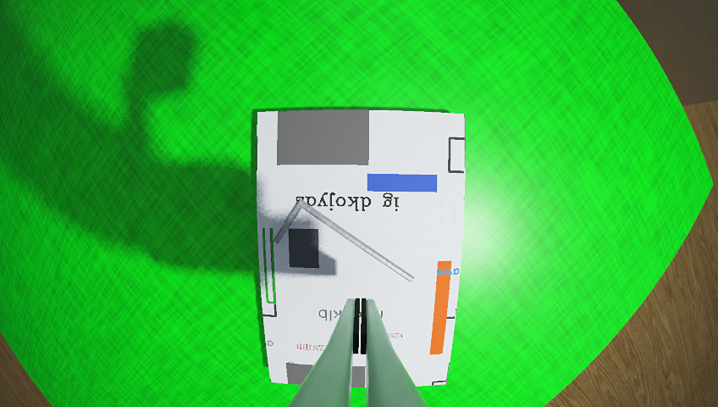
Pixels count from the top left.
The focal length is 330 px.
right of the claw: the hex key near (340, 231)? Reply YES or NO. NO
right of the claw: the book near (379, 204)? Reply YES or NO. YES
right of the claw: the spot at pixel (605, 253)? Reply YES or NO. YES
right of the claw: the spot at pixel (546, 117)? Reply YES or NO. YES
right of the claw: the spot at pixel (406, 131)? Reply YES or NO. YES
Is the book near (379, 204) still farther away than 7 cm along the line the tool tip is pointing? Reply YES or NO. NO
